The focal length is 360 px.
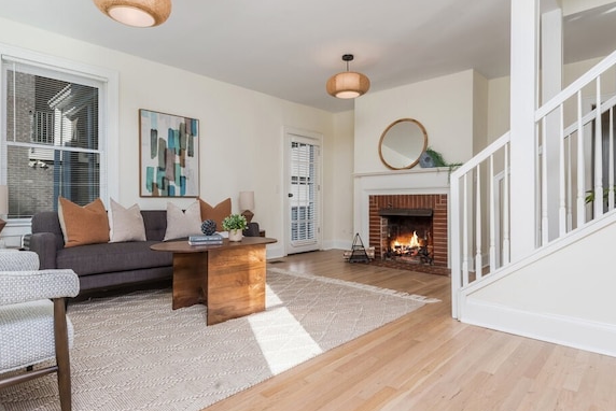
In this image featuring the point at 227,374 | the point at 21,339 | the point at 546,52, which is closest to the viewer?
the point at 21,339

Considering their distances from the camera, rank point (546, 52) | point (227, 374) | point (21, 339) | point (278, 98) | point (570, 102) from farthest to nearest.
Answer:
point (278, 98) > point (570, 102) > point (546, 52) > point (227, 374) > point (21, 339)

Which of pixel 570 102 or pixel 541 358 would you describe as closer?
pixel 541 358

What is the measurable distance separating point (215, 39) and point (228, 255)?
8.03 feet

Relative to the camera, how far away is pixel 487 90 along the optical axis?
5242mm

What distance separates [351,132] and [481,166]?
2.42 meters

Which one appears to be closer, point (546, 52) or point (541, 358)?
point (541, 358)

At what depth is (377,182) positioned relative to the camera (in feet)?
18.1

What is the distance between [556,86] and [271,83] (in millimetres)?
3400

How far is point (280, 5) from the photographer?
317 cm

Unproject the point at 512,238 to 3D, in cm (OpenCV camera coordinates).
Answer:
(143, 23, 259)

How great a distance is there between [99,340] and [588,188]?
17.9 ft

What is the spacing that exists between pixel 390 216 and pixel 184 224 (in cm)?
309

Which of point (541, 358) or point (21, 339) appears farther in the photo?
point (541, 358)

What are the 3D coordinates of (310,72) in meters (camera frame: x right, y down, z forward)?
(0.03, -1.75, 4.78)

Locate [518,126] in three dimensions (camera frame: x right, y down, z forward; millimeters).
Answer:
(1479, -556, 2594)

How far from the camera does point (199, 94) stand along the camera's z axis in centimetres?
485

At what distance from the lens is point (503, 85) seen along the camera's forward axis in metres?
5.14

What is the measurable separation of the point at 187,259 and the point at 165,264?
55cm

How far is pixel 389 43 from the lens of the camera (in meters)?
3.96

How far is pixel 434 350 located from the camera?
2172 mm

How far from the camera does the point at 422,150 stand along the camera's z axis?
203 inches

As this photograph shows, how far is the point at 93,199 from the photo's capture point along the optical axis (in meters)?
3.98
